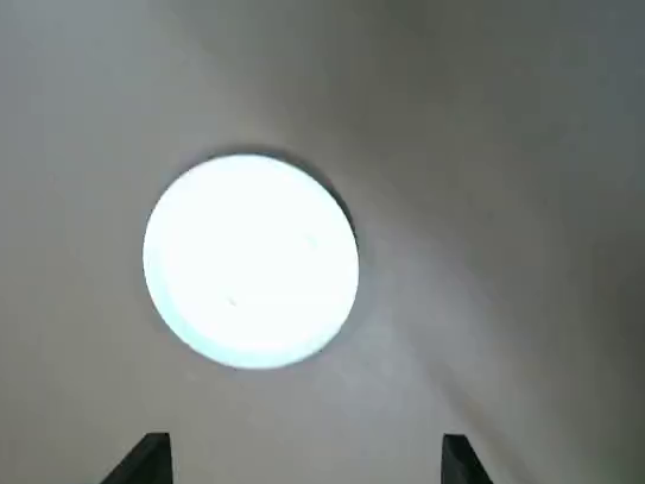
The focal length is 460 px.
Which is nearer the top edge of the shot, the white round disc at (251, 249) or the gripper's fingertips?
The white round disc at (251, 249)
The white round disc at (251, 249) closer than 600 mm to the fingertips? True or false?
True
